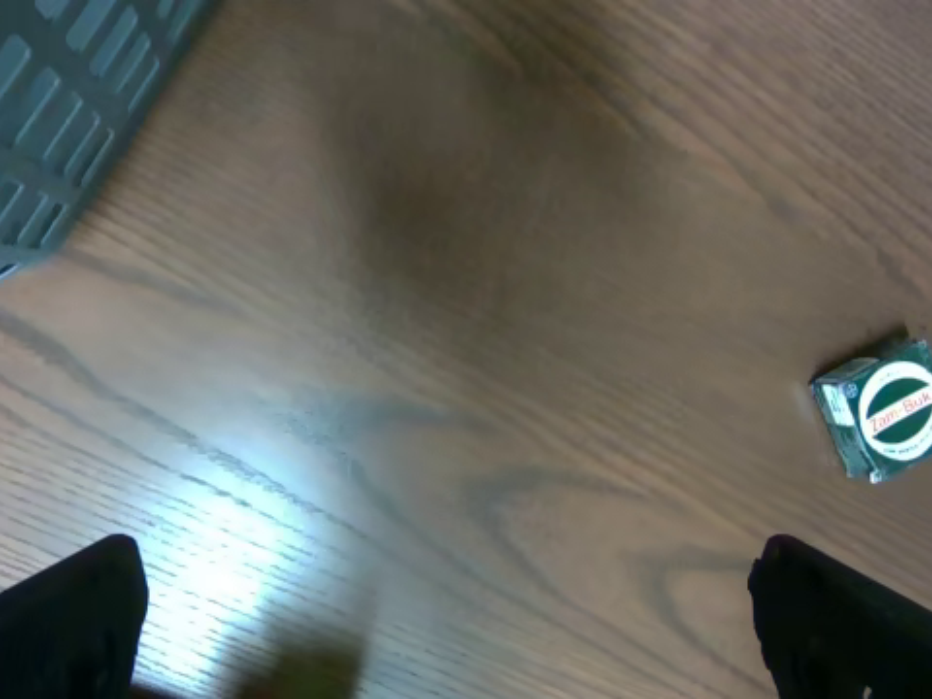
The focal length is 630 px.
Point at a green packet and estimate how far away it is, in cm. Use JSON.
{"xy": [880, 397], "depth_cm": 35.0}
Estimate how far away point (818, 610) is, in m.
0.076
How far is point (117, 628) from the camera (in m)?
0.091
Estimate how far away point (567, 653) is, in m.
0.350
